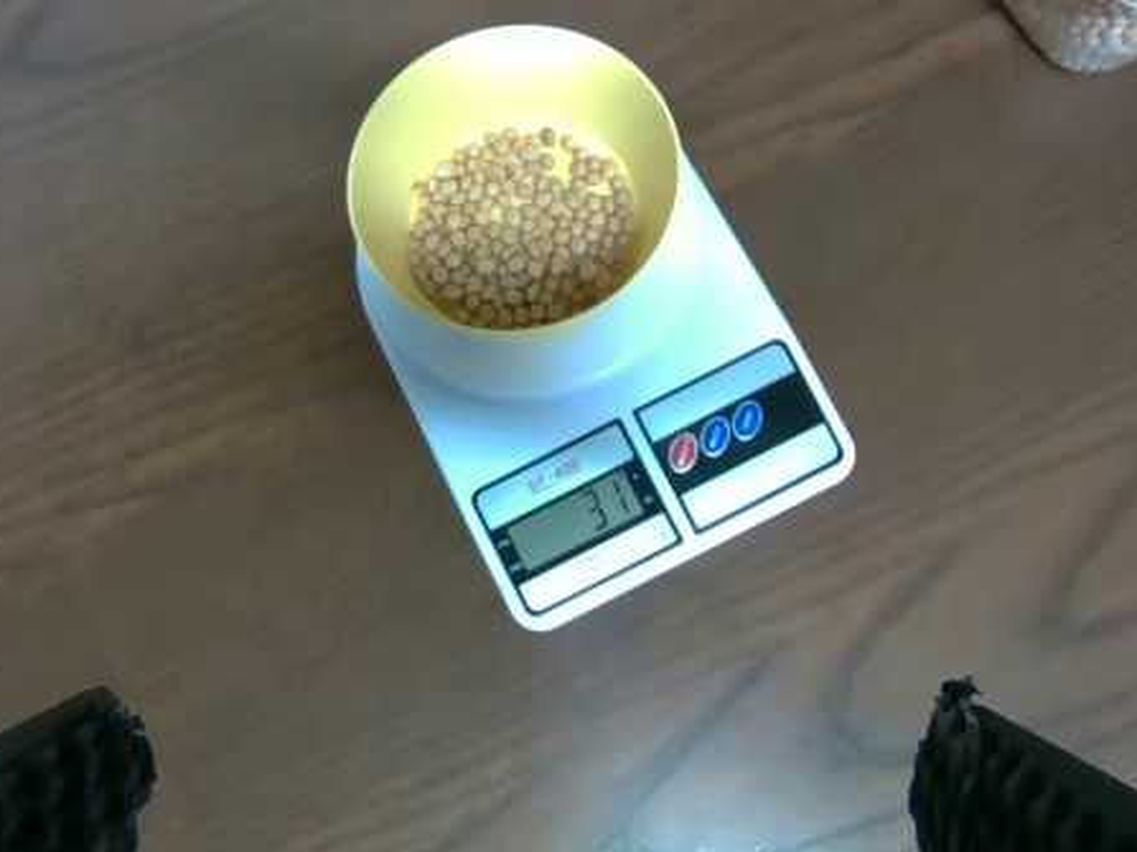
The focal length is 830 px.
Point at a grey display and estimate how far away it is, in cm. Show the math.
Pixel: (583, 499)
Edge pixels: (518, 548), (634, 490)
Apparent size = sqrt((634 - 518)^2 + (548 - 490)^2) = 130 px
Actual size: about 5.1 cm
Depth = focal length * actual size / apparent size = 830 * 5.1 / 130 = 32.6 cm
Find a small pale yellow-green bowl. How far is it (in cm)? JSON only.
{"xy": [377, 153], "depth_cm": 30.5}
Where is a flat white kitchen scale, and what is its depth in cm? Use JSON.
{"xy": [721, 291], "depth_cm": 33.7}
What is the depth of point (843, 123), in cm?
37.3
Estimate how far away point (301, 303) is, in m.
0.377
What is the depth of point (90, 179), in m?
0.401
